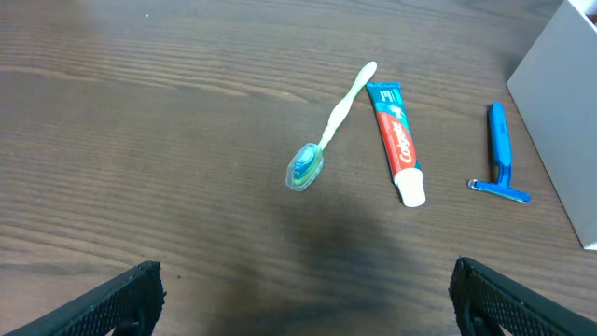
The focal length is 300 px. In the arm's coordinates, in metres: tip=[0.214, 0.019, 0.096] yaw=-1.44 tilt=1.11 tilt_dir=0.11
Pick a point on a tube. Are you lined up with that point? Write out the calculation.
Tube: at (384, 94)
Spot straight below the gripper: (291, 334)
Gap right in the image: about 0.084 m
Gap up in the image: about 0.205 m
Image right, in the arm's axes = (cos(yaw), sin(yaw)) = (cos(-1.44), sin(-1.44)) = (0.130, -0.991)
Image up, in the arm's axes = (-sin(yaw), cos(yaw)) = (0.991, 0.130)
Move = gap right * image right + gap up * image up = 0.084 * (0.130, -0.991) + 0.205 * (0.991, 0.130) = (0.214, -0.057) m
New position = tip + move = (0.214, 0.019) + (0.214, -0.057) = (0.428, -0.038) m
Distance to move = sqrt(0.214^2 + (-0.057)^2) = 0.221 m
Lined up (within 0.02 m)? 0.221 >= 0.02, so no
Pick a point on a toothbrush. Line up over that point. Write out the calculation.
Toothbrush: at (305, 166)
Spot straight below the gripper: (291, 334)
Gap right in the image: about 0.008 m
Gap up in the image: about 0.113 m
Image right, in the arm's axes = (cos(yaw), sin(yaw)) = (cos(-1.44), sin(-1.44)) = (0.130, -0.991)
Image up, in the arm's axes = (-sin(yaw), cos(yaw)) = (0.991, 0.130)
Move = gap right * image right + gap up * image up = 0.008 * (0.130, -0.991) + 0.113 * (0.991, 0.130) = (0.113, 0.007) m
New position = tip + move = (0.214, 0.019) + (0.113, 0.007) = (0.327, 0.026) m
Distance to move = sqrt(0.113^2 + 0.007^2) = 0.113 m
Already lined up (within 0.02 m)? 0.113 >= 0.02, so no
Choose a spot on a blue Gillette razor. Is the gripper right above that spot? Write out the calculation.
Blue Gillette razor: at (498, 188)
Spot straight below the gripper: (291, 334)
Gap right in the image: about 0.159 m
Gap up in the image: about 0.101 m
Image right, in the arm's axes = (cos(yaw), sin(yaw)) = (cos(-1.44), sin(-1.44)) = (0.130, -0.991)
Image up, in the arm's axes = (-sin(yaw), cos(yaw)) = (0.991, 0.130)
Move = gap right * image right + gap up * image up = 0.159 * (0.130, -0.991) + 0.101 * (0.991, 0.130) = (0.121, -0.144) m
New position = tip + move = (0.214, 0.019) + (0.121, -0.144) = (0.335, -0.125) m
Distance to move = sqrt(0.121^2 + (-0.144)^2) = 0.188 m
Lined up (within 0.02 m)? 0.188 >= 0.02, so no
